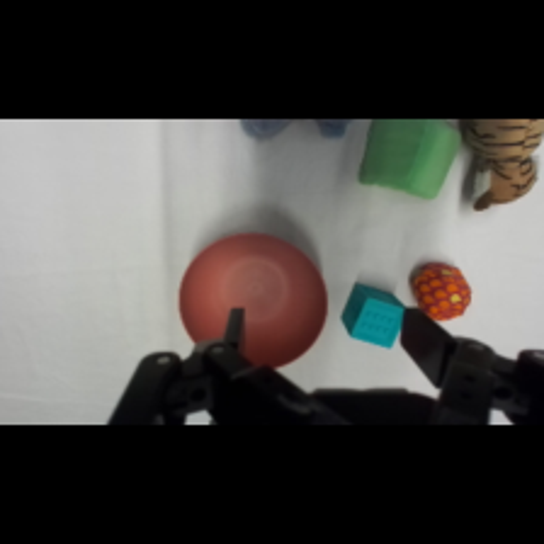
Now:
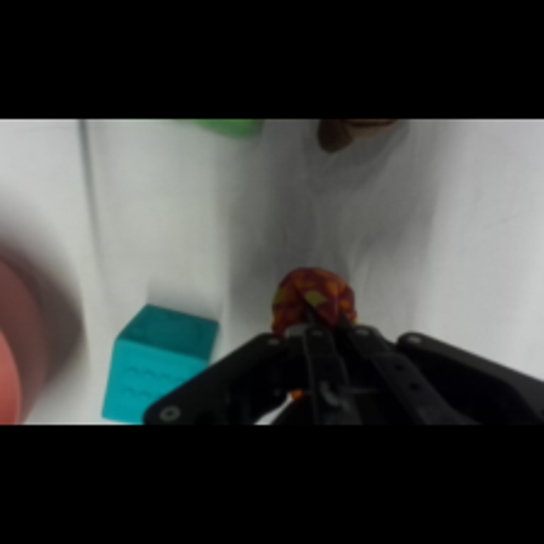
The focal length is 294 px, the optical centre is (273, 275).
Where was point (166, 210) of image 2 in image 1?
[376, 233]
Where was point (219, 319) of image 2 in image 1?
[394, 291]
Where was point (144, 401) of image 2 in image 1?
[372, 329]
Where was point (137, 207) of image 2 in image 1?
[362, 231]
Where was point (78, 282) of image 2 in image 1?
[322, 269]
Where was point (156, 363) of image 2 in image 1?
[382, 309]
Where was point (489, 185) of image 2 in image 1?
out of view
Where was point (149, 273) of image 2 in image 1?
[360, 265]
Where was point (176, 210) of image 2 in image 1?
[382, 233]
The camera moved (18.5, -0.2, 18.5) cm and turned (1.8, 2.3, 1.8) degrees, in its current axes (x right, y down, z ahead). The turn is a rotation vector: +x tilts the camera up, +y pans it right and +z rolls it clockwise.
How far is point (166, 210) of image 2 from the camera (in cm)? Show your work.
Match in image 1: (376, 233)
Lens distortion: small
With the camera's turn undone = (376, 233) rotated by (-1.8, -2.3, -1.8) degrees = (361, 240)
Disparity in x = 361 - 166 = 195 px
Pixels from centre = 361 - 273 = 88 px
Depth = (focal length * move right - pixels from centre * move ahead) / disparity = (294 * 18.5 - 88 * 18.5) / 195 = (5439 - 1628) / 195 = 3811 / 195 = 19.5 cm
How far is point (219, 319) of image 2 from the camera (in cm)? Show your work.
Match in image 1: (394, 291)
Lens distortion: small
With the camera's turn undone = (394, 291) rotated by (-1.8, -2.3, -1.8) degrees = (381, 296)
Disparity in x = 381 - 219 = 162 px
Pixels from centre = 381 - 273 = 108 px
Depth = (focal length * move right - pixels from centre * move ahead) / disparity = (294 * 18.5 - 108 * 18.5) / 162 = (5439 - 1998) / 162 = 3441 / 162 = 21.2 cm
